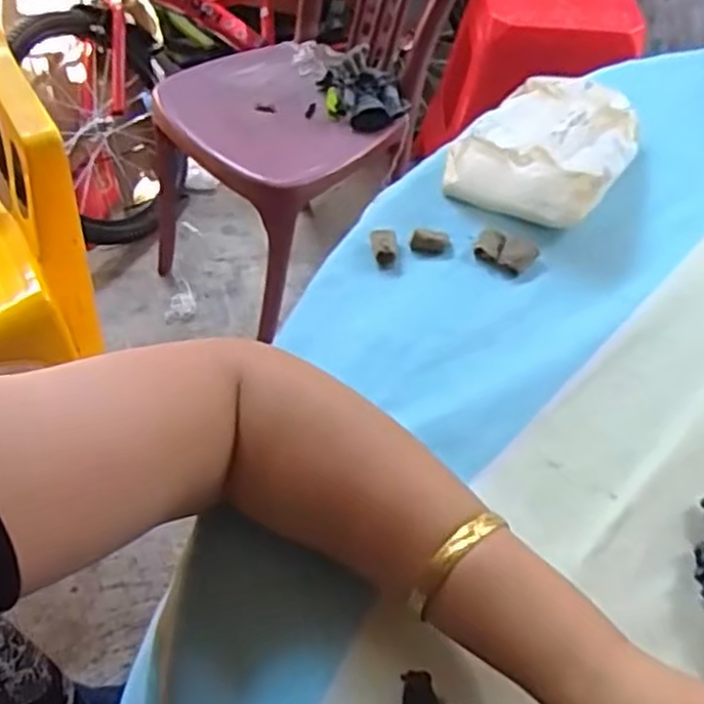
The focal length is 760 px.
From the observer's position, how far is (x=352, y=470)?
323mm

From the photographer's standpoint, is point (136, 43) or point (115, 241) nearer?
point (115, 241)

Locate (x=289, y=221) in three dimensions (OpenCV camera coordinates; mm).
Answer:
(-103, -212, 1230)

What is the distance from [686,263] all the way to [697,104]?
0.685 ft

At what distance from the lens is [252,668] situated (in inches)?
13.72

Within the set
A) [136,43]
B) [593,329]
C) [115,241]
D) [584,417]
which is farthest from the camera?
[136,43]

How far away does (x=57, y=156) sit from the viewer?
3.309 feet

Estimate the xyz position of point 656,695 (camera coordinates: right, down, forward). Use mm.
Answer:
(98, 111, 267)

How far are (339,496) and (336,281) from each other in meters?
0.205

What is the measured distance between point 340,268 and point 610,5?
131.1cm

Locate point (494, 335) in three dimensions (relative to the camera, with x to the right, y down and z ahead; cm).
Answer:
(8.4, -1.0, 47.3)

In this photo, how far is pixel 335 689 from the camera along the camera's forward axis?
0.338 m

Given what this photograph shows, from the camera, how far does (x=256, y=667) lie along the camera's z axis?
348 millimetres

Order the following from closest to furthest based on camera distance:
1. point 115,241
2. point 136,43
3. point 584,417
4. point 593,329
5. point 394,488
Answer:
point 394,488, point 584,417, point 593,329, point 115,241, point 136,43

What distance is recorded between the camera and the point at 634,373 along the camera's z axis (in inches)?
18.00

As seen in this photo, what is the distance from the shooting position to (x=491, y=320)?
0.481m

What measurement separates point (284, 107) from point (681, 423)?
3.528ft

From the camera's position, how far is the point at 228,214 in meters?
1.840

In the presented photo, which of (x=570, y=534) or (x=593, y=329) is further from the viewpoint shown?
(x=593, y=329)

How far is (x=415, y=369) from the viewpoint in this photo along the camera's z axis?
44.9cm

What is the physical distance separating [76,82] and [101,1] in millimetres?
205

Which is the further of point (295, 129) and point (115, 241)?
point (115, 241)

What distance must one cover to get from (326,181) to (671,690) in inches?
41.52
